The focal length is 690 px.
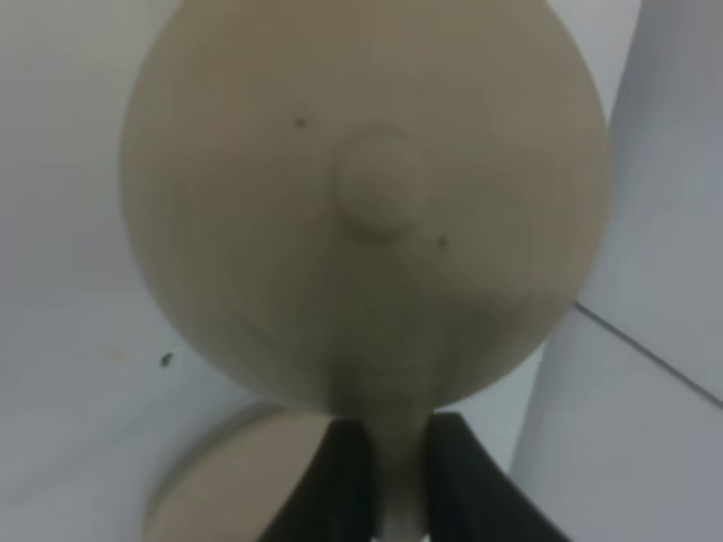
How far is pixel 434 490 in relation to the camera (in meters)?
0.102

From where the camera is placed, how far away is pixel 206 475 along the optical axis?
0.895 ft

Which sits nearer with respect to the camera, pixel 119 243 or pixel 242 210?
pixel 242 210

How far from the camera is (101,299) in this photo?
20.8 cm

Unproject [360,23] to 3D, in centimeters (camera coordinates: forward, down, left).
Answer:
(12.9, -4.7, 0.1)

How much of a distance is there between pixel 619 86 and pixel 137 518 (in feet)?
0.873

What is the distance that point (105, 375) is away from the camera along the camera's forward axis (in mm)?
224

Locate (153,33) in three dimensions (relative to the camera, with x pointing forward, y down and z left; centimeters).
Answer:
(17.5, -6.0, 5.3)

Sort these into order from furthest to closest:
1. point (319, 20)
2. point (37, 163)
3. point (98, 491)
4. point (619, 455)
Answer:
point (619, 455), point (98, 491), point (37, 163), point (319, 20)

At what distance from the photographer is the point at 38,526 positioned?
240mm

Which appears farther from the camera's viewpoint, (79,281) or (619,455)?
(619,455)

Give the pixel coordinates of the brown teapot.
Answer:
(367, 213)

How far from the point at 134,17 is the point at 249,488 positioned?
19.4 cm

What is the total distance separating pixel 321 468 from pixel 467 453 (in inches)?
0.83

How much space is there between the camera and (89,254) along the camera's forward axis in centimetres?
19.8

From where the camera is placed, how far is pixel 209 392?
256 millimetres

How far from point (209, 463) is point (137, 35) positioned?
16.6 cm

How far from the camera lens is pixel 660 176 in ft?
1.125
